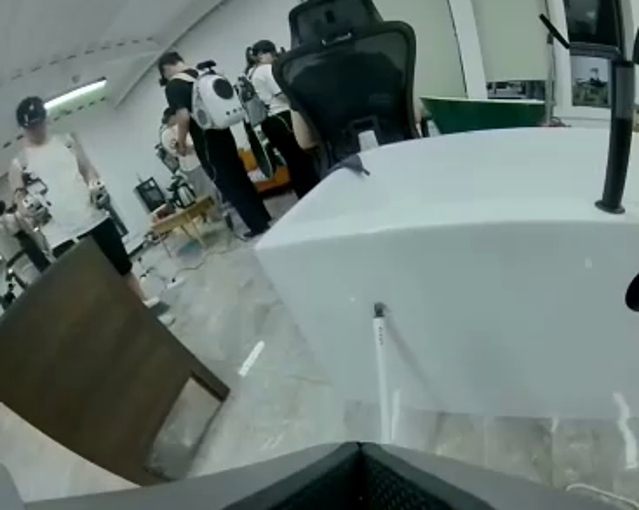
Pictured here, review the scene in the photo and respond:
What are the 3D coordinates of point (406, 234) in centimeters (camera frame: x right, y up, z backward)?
(12.1, 3.2, -35.9)

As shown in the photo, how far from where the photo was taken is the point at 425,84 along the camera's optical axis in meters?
2.695

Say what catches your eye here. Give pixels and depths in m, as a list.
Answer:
- bathtub [502,270]: 0.316 m

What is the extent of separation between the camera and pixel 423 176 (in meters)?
0.828

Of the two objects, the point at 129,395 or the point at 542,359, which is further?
the point at 129,395

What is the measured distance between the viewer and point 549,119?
1316 mm

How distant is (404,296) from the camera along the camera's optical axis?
1.373ft

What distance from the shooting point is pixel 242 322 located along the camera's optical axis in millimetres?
1339

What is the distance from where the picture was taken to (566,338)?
31.4 cm

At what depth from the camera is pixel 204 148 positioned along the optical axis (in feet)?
6.633

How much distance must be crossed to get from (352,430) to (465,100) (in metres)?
2.548

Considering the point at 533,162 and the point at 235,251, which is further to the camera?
the point at 235,251

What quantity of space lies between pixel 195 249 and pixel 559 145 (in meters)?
3.176

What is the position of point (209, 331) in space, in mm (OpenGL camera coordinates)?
(-621, -405, -1393)

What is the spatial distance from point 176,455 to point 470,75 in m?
3.743

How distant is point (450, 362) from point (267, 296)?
115.4 centimetres

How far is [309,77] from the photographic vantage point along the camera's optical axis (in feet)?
3.042

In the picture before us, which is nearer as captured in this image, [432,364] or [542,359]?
[542,359]
